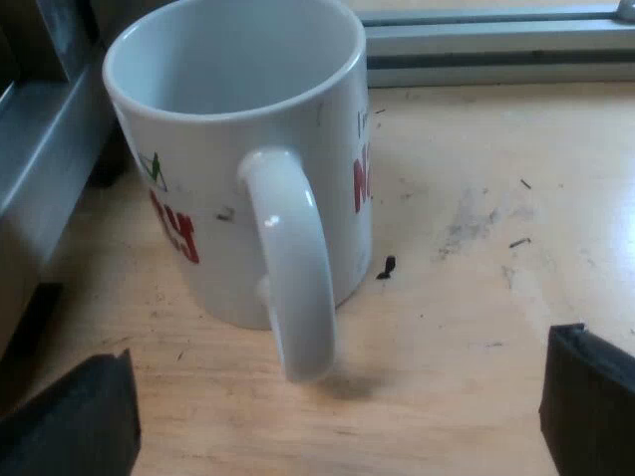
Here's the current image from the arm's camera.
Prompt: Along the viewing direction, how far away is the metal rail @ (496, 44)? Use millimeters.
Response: It's about 320mm away.

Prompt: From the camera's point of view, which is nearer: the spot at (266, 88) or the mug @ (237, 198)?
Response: The nearer one is the mug @ (237, 198).

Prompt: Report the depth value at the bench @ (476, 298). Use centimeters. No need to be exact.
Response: 24cm, roughly.

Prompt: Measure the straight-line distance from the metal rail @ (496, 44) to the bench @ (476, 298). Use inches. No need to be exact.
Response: About 6in apart.

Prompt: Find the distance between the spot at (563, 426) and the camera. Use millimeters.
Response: Around 100mm.

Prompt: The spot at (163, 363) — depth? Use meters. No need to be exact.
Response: I'd say 0.23m.

